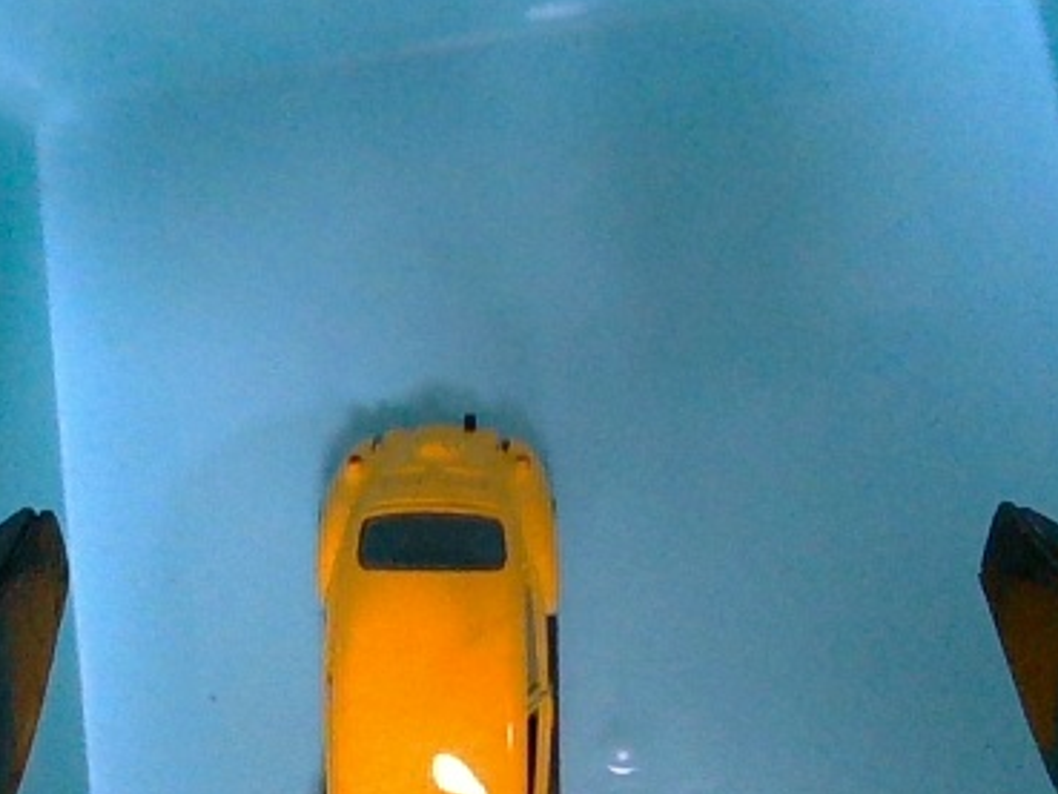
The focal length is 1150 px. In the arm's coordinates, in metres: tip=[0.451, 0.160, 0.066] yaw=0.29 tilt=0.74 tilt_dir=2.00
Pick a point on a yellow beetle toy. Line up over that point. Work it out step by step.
Yellow beetle toy: at (440, 695)
Where the gripper would land: (513, 517)
Offset right in the picture ≈ -0.012 m
Offset up in the picture ≈ -0.029 m
Picture right, in the arm's axes = (cos(yaw), sin(yaw)) = (cos(0.29), sin(0.29)) = (0.958, 0.286)
Picture up, in the arm's axes = (-sin(yaw), cos(yaw)) = (-0.286, 0.958)
Move = offset right × picture right + offset up × picture up = -0.012 × (0.958, 0.286) + (-0.029) × (-0.286, 0.958) = (-0.003, -0.031) m
Goal = tip + move = (0.451, 0.160) + (-0.003, -0.031) = (0.448, 0.129) m
Distance to move = √((-0.003)² + (-0.031)²) = 0.031 m
Lined up to begin with (within 0.02 m)? 0.031 ≥ 0.02, so no
